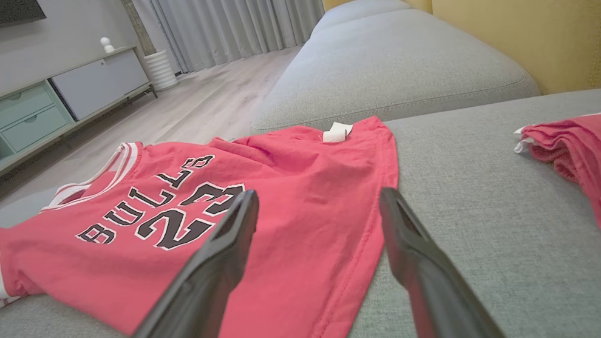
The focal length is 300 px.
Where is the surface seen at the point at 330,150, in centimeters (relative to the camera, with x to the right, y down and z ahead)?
(3.1, -1.8, 30.2)

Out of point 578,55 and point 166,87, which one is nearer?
point 578,55

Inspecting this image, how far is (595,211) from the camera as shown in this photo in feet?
0.539

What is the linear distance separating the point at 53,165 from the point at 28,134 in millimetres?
239

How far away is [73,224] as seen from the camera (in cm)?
31.4

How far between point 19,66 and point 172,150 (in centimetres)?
261.9

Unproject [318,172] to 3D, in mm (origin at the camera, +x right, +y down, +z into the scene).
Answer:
(15, 3, 238)

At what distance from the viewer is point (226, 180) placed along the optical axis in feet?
1.036

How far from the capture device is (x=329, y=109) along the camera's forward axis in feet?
1.836

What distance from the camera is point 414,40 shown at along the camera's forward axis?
73.2 cm

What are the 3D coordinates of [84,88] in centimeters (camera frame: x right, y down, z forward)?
(-155.9, -58.0, 221.0)

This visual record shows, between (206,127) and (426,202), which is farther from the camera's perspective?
(206,127)

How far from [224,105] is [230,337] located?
2.052 m

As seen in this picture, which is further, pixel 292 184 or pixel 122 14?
pixel 122 14

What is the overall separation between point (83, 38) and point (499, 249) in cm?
343.5

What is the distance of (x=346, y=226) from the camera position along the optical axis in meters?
0.207

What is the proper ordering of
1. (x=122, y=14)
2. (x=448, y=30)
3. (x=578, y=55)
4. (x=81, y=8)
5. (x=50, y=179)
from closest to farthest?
(x=578, y=55) < (x=448, y=30) < (x=50, y=179) < (x=81, y=8) < (x=122, y=14)

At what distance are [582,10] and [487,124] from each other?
0.298 meters

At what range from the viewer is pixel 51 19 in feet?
7.954

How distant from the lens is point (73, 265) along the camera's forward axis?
23.9cm

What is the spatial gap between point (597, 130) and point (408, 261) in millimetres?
185

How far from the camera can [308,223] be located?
21.1 centimetres

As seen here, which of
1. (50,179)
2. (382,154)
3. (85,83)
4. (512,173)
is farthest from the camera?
(85,83)
